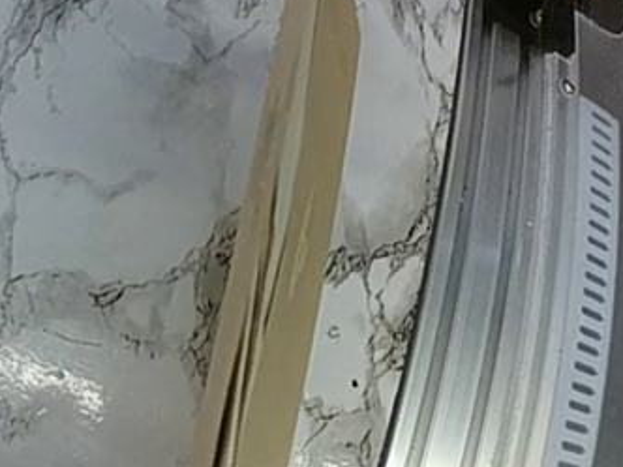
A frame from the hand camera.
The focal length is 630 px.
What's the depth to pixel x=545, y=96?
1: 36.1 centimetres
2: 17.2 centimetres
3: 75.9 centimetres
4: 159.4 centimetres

1

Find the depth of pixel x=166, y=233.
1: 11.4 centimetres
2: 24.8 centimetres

2

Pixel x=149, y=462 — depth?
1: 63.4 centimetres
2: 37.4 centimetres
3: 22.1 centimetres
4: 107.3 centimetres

3

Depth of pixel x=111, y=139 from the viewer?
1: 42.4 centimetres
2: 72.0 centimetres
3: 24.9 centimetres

3

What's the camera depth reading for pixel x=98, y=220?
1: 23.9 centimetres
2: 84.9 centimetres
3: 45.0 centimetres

1

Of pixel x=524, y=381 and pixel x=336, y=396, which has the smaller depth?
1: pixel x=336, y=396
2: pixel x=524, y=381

1

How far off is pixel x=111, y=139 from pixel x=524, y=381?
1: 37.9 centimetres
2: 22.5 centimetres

2

